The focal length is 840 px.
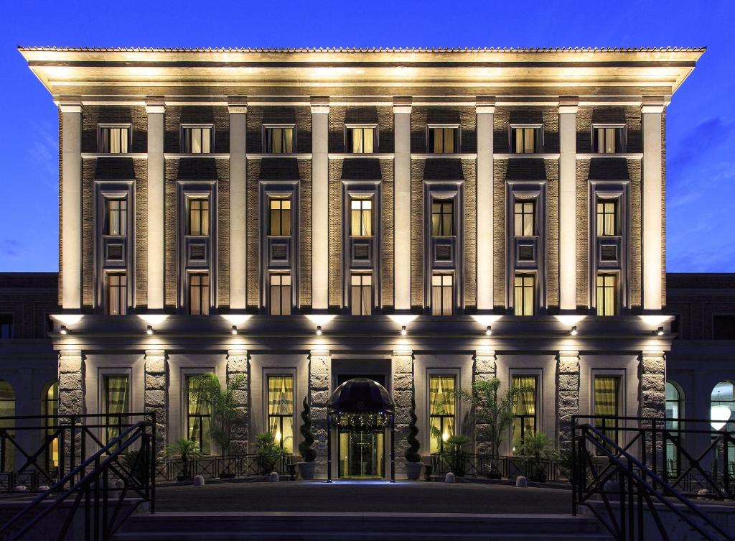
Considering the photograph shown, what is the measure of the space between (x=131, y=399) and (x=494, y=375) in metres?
15.3

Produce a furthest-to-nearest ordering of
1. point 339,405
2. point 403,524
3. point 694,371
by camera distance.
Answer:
1. point 694,371
2. point 339,405
3. point 403,524

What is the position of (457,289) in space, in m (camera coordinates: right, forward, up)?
(3.85, 35.81, -0.83)

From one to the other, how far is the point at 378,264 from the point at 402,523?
23.3 meters

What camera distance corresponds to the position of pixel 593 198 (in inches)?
1427

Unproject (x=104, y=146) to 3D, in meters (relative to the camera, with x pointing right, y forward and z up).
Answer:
(-11.48, 36.59, 5.42)

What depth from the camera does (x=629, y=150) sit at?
3653 centimetres

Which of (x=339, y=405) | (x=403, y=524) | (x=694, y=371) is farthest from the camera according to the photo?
(x=694, y=371)

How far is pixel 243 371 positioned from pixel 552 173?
620 inches

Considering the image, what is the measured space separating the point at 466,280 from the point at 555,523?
23.0 metres

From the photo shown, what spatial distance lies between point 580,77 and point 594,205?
563cm

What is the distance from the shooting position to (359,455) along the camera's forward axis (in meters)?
34.6

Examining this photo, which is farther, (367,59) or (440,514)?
(367,59)

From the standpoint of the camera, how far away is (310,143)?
36312mm

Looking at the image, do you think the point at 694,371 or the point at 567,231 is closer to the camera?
the point at 567,231

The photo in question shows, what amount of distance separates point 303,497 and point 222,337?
1676cm

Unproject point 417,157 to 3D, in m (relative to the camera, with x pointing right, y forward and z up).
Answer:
(2.16, 36.31, 4.88)

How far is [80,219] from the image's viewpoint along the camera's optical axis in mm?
36094

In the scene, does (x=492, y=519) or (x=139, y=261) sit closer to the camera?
(x=492, y=519)

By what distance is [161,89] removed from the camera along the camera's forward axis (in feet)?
119

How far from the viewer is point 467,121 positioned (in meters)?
36.5

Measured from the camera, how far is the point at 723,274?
48.4m

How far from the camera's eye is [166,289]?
117 ft
